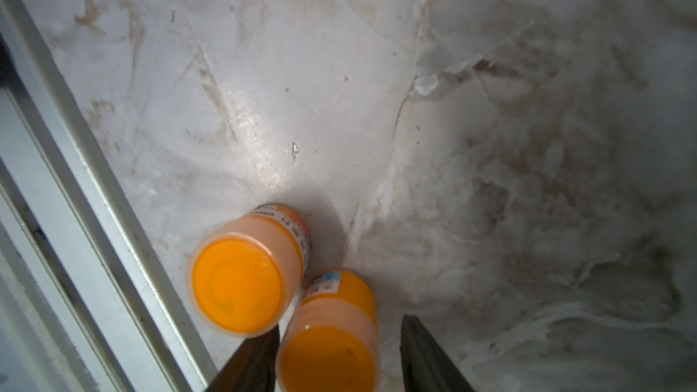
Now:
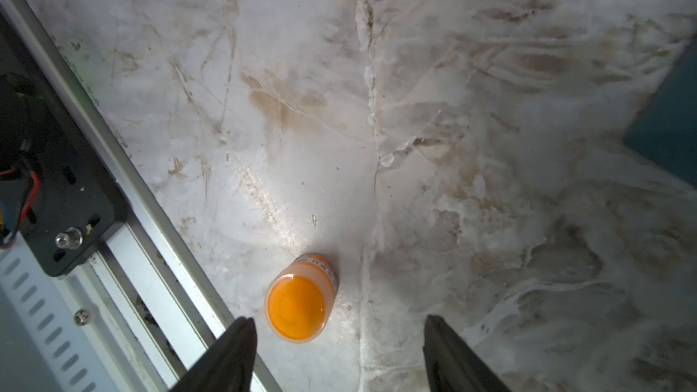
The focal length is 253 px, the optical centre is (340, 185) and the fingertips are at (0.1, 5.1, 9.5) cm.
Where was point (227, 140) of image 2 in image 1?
out of view
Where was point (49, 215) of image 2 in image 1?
out of view
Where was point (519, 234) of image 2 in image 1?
[585, 241]
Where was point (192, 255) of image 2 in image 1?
[105, 159]
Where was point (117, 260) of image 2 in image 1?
out of view
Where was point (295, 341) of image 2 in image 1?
[229, 328]
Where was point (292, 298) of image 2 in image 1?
[235, 270]
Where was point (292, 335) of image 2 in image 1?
[224, 322]
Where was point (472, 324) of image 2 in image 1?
[479, 339]
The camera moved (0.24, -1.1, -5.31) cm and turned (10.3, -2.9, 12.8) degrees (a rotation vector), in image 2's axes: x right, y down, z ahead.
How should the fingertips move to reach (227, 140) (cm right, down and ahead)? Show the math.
In image 1: out of view, so can't triangulate
Depth ≈ 16.6 cm
Right of the camera ≈ -7.4 cm
Down from the camera ≈ -2.8 cm
Offset = (right, down, depth) − fingertips = (-7.4, -2.8, 16.6) − (0.1, 5.1, 9.5) = (-7.5, -7.9, 7.1) cm
If I closed now, would that point be between the fingertips? no
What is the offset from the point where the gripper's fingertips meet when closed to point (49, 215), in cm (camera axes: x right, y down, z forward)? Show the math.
In image 1: out of view, so can't triangulate
Depth ≈ 17.0 cm
Right of the camera = (x − centre x) × depth ÷ focal length = (49 − 340) × 17.0 ÷ 253 = -19.6 cm
Down from the camera = (y − centre y) × depth ÷ focal length = (215 − 185) × 17.0 ÷ 253 = 2.0 cm
Offset = (right, down, depth) − fingertips = (-19.6, 2.0, 17.0) − (0.1, 5.1, 9.5) = (-19.7, -3.1, 7.5) cm
If I closed now, would that point be between the fingertips? no
